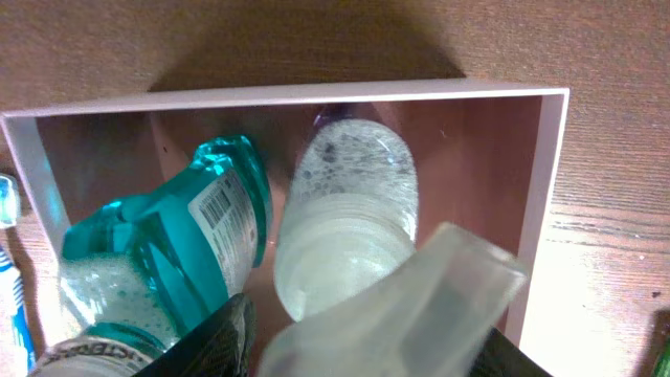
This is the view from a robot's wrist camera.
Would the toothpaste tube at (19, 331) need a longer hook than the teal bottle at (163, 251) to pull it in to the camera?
yes
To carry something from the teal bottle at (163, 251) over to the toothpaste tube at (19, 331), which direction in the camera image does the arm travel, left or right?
left
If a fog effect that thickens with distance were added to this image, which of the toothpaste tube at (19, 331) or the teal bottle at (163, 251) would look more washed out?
the toothpaste tube
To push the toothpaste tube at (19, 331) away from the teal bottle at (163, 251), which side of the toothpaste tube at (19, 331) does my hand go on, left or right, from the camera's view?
right
